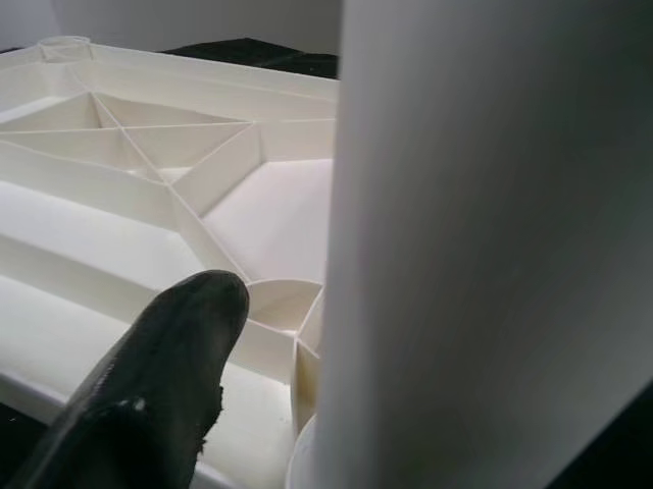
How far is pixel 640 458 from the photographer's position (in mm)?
55

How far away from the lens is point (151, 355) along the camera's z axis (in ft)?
0.21

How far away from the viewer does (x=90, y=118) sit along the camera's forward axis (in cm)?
31.7

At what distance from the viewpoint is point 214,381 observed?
0.07 meters

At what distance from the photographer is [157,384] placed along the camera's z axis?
0.199ft

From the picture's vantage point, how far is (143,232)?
0.22 meters

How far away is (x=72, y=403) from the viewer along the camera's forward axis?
0.06 metres

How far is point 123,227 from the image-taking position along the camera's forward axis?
0.732 ft
